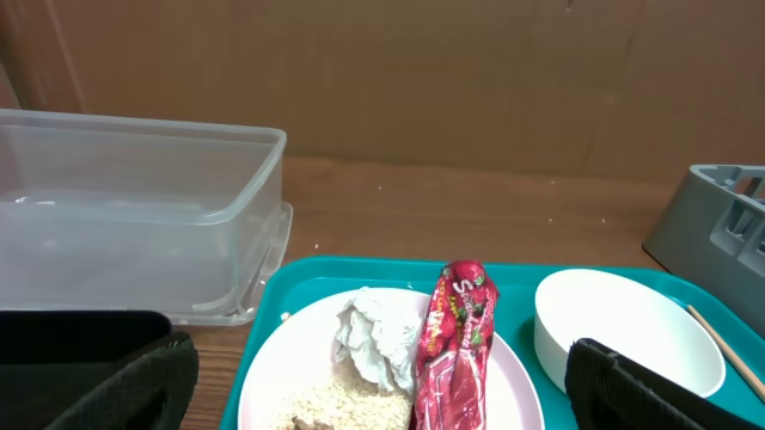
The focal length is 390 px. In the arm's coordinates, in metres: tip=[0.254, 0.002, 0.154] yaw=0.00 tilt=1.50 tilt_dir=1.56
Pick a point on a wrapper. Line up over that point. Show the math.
Wrapper: pixel (454, 346)
Where the gripper would land: below the image
Gap right in the image ≈ 0.057 m
Gap up in the image ≈ 0.108 m
Image right, in the arm's axes = (cos(yaw), sin(yaw)) = (cos(0.00), sin(0.00)) = (1.000, 0.000)
Image up, in the arm's axes = (-sin(yaw), cos(yaw)) = (0.000, 1.000)
Move = gap right × image right + gap up × image up = 0.057 × (1.000, 0.000) + 0.108 × (0.000, 1.000) = (0.057, 0.108) m
New position = tip + move = (0.254, 0.002) + (0.057, 0.108) = (0.311, 0.110) m
Distance to move = √(0.057² + 0.108²) = 0.122 m
Lined up to begin with (within 0.02 m)? 0.122 ≥ 0.02, so no
